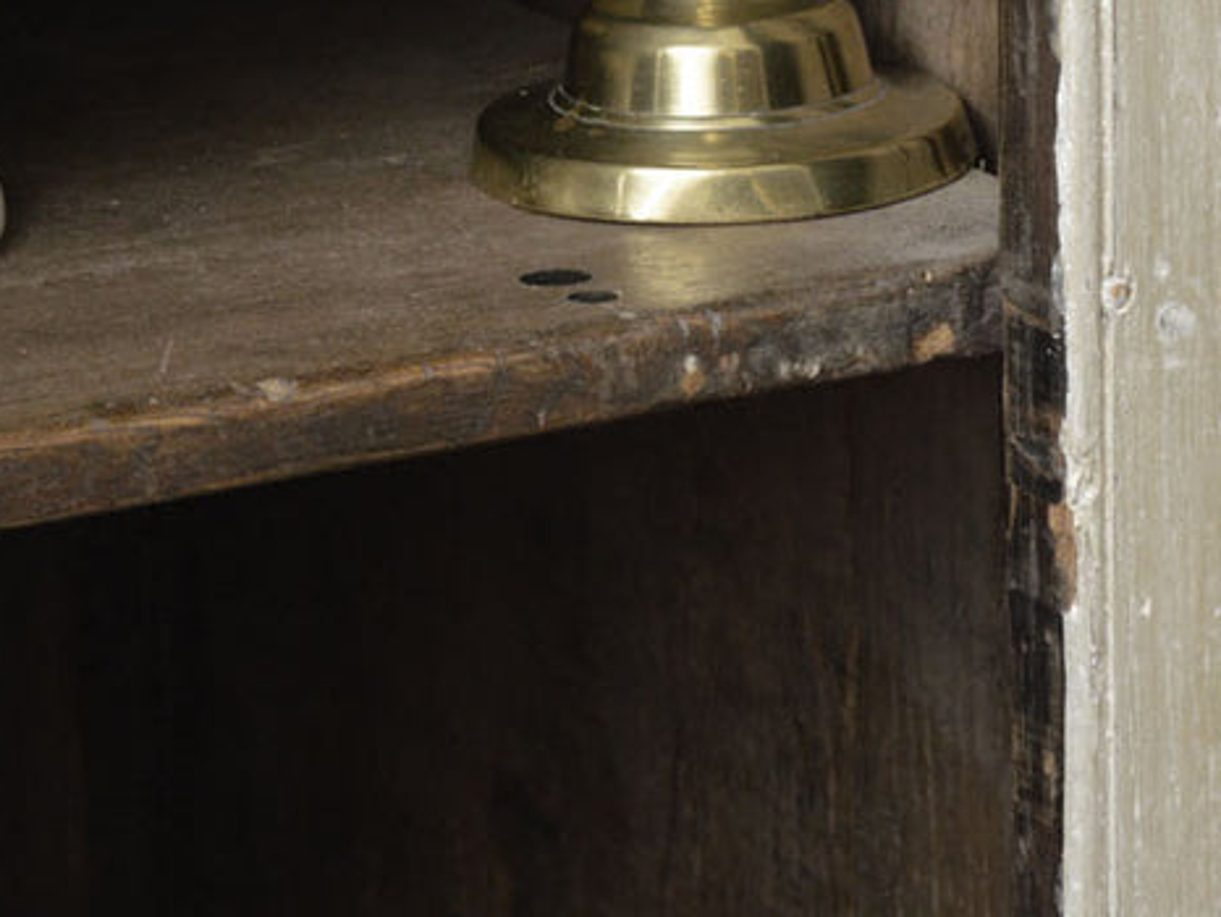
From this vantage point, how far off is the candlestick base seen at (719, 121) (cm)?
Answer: Roughly 120.8 centimeters
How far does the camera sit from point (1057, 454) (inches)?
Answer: Roughly 45.2 inches
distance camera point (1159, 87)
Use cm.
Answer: Roughly 113.3 centimeters
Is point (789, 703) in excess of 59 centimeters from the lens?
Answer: Yes
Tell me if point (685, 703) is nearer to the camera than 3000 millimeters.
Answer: Yes
